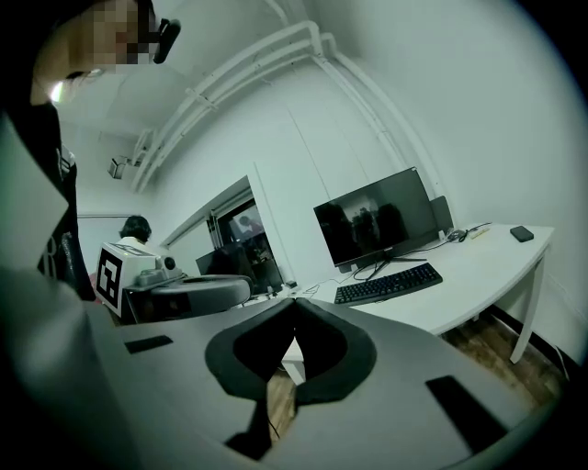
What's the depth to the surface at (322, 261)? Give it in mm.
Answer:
I'd say 1009 millimeters.
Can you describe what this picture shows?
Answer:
A wide-angle view from a gripper shows a room with white walls, a white desk holding a monitor and other computer gear, and people on the left side.
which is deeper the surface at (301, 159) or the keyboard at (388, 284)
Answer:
The surface at (301, 159) is further away.
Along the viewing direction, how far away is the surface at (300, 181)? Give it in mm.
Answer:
Estimated at 1050 millimeters.
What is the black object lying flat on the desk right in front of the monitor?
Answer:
It is a black computer keyboard.
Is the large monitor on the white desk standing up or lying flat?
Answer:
Standing up
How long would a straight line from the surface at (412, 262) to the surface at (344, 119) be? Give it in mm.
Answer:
About 1132 millimeters, straight-line.
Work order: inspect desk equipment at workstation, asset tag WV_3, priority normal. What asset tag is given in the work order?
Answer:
WV_3
